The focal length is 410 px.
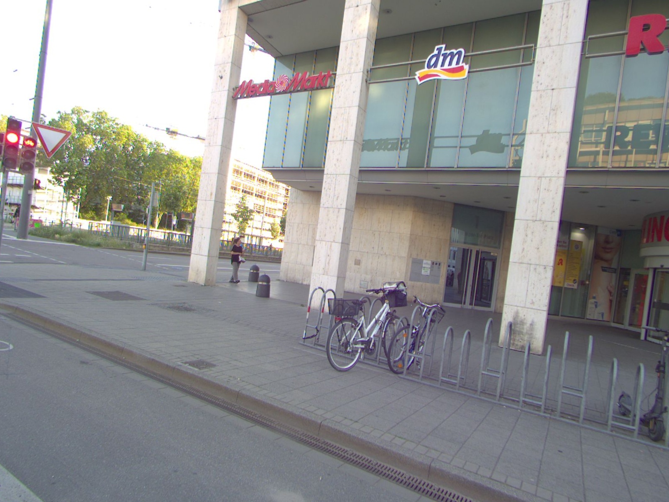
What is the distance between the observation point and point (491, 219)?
20483mm

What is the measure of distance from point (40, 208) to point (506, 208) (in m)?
64.3

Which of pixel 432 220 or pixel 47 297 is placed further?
pixel 432 220

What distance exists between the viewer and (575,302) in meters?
20.6

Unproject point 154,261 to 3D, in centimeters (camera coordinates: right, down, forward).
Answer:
(-996, 56, 2248)

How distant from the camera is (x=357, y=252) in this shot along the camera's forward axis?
17880 mm

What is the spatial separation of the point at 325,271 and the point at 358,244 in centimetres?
648

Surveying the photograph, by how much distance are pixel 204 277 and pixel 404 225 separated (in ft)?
26.8

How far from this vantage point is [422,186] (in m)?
14.7

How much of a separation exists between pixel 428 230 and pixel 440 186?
3069 millimetres

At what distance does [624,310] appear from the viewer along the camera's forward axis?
18.8 m

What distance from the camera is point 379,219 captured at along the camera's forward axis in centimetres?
1752

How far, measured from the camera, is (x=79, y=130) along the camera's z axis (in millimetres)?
73339

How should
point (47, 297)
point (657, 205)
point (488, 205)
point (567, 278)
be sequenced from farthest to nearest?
point (567, 278) → point (488, 205) → point (657, 205) → point (47, 297)

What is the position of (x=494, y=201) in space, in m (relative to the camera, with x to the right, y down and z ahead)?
(5.95, -1.78, 15.66)

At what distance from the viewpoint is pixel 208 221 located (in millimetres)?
13948

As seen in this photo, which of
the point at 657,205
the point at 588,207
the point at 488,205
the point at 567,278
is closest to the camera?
the point at 657,205

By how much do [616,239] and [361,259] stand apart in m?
11.4

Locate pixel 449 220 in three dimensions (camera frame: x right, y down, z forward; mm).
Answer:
(4715, -1209, 17192)

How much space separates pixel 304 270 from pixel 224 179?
6.25 m

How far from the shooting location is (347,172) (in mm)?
11424

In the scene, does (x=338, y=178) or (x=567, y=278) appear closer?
(x=338, y=178)
